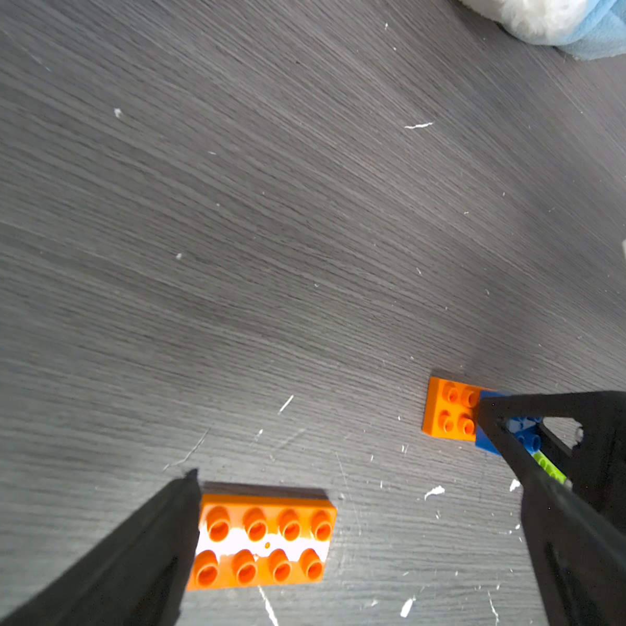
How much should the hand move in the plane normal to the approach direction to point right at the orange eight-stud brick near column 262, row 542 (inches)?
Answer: left 1.6 in and down 2.8 in
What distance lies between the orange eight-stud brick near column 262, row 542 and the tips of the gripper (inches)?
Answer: 3.4 in
